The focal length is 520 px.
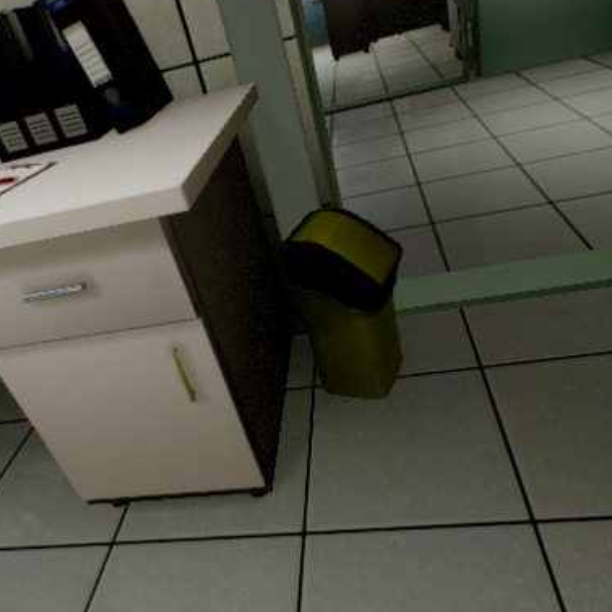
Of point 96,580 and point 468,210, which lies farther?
point 468,210

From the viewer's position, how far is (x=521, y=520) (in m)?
1.16

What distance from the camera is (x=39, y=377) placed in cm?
111

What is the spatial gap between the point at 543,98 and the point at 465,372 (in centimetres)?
279

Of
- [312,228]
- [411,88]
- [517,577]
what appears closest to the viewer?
[517,577]

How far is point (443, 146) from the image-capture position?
126 inches

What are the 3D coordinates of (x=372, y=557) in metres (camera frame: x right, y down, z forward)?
(0.14, 0.54, 1.16)

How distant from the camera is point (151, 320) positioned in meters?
1.01

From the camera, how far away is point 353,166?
329 centimetres

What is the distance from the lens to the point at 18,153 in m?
1.30

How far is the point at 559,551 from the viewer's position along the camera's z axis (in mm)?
1093

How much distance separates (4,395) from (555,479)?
191 centimetres

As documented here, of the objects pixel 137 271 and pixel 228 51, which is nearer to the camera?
pixel 137 271

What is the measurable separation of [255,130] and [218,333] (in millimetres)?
713

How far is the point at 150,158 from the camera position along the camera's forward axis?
0.96m

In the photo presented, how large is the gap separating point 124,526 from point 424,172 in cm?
235

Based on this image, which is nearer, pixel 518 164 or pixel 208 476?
pixel 208 476

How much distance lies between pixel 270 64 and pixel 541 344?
113cm

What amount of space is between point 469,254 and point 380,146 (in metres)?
1.63

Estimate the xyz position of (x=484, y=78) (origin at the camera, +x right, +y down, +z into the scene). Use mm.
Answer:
(1459, -1881, 4310)

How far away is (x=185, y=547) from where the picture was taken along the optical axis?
1.27 m

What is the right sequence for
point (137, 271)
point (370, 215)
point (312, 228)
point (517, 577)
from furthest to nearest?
point (370, 215) → point (312, 228) → point (517, 577) → point (137, 271)

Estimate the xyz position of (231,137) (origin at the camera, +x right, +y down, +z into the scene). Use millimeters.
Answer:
(-162, -364, 1093)
